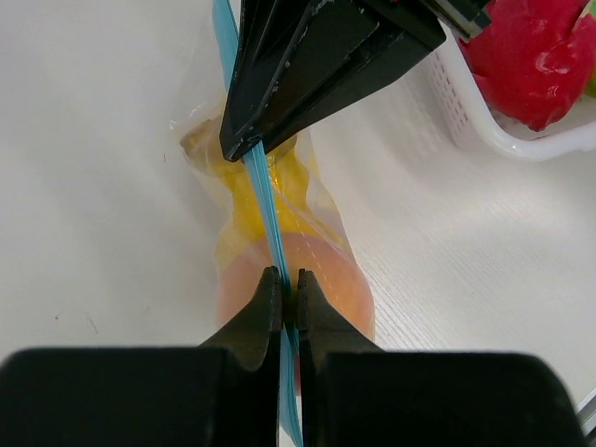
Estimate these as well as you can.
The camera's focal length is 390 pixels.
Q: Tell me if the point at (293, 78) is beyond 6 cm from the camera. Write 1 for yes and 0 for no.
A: 1
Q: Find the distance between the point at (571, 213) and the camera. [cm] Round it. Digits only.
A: 35
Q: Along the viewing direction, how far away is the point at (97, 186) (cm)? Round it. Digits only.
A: 34
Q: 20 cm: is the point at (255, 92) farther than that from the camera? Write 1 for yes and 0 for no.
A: 0
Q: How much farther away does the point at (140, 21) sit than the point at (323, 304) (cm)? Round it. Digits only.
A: 26
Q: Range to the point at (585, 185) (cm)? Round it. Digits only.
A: 35
